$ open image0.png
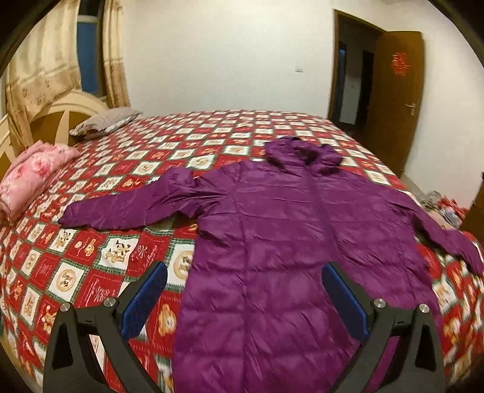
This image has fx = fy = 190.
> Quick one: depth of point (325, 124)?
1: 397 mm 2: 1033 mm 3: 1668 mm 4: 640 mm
2
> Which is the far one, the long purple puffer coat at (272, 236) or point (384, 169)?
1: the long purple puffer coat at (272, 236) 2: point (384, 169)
2
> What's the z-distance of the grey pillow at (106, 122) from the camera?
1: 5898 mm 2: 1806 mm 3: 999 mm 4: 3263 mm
3
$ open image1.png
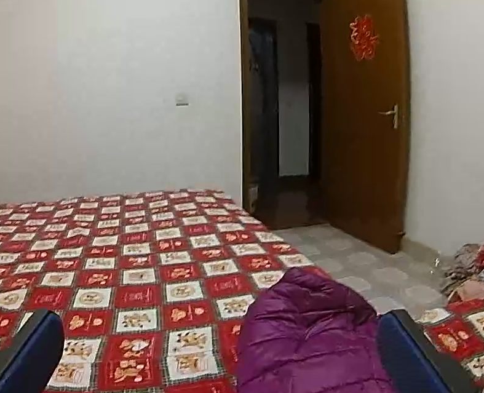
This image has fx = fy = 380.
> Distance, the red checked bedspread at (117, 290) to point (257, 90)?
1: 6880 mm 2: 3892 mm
2
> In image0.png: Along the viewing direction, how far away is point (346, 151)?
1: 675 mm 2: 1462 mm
1
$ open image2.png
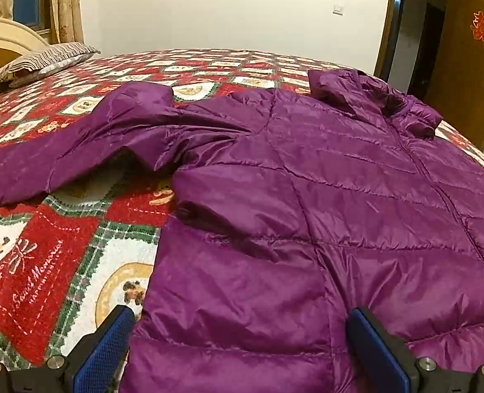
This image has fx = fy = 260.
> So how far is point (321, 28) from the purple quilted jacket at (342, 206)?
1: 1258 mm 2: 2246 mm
2
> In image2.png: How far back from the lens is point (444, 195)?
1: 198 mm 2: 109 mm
1
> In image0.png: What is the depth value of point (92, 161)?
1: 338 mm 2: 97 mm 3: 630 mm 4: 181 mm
3
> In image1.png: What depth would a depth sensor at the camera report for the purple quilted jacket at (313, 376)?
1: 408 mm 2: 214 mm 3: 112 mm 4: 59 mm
1
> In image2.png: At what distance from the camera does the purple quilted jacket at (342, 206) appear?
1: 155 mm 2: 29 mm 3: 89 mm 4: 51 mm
1
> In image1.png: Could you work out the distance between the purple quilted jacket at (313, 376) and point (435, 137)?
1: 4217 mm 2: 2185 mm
2
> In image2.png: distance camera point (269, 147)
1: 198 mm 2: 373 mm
1
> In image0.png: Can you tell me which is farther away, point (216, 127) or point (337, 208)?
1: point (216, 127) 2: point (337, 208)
1
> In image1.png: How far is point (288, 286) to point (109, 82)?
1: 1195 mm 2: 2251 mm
2
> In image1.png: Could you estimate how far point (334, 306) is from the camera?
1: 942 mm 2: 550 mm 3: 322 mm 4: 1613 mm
2
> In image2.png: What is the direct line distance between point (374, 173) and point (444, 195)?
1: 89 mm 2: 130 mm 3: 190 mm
1
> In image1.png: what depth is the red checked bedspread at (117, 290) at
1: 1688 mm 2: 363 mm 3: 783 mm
3
